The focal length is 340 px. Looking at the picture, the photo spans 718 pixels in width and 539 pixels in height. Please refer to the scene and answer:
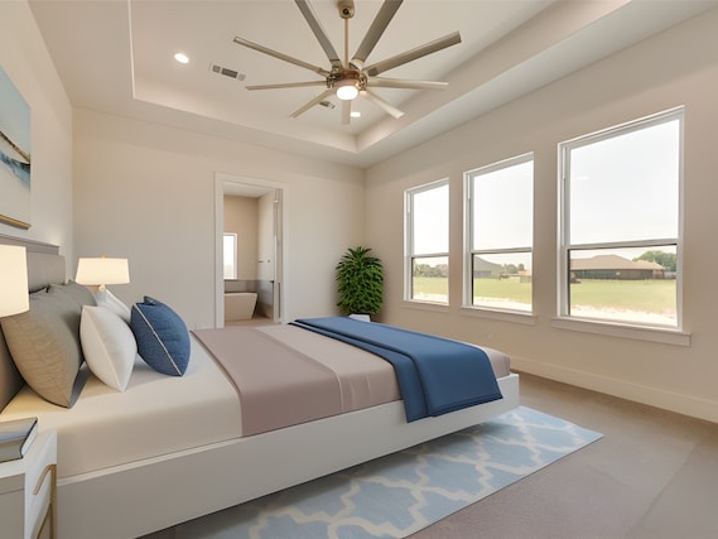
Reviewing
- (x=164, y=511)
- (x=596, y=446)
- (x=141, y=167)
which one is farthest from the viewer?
(x=141, y=167)

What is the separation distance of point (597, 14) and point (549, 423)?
3.11 metres

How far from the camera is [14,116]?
1.96m

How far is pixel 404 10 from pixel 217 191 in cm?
319

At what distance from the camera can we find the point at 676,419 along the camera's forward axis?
2609 millimetres

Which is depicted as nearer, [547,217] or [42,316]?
[42,316]

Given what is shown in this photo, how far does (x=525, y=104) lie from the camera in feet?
12.5

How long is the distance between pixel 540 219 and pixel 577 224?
0.34 metres

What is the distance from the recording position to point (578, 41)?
2919 mm

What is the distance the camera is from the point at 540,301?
12.1 feet

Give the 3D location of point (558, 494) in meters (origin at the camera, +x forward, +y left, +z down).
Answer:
(1.73, -0.99, 1.12)

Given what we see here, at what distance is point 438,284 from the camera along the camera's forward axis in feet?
16.6

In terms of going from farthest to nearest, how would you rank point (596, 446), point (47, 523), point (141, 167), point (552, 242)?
1. point (141, 167)
2. point (552, 242)
3. point (596, 446)
4. point (47, 523)

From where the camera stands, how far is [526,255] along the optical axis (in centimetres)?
392

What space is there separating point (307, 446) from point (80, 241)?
157 inches

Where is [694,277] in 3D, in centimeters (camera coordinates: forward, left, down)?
(269, -256, 6)

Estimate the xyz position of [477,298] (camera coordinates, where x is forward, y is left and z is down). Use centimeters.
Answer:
(447, -153, 37)

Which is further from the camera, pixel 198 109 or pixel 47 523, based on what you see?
pixel 198 109

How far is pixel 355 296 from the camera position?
566 centimetres

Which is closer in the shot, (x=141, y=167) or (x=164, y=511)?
(x=164, y=511)

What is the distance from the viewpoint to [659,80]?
2858 millimetres

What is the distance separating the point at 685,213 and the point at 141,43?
5.00 m

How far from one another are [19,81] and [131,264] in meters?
2.45
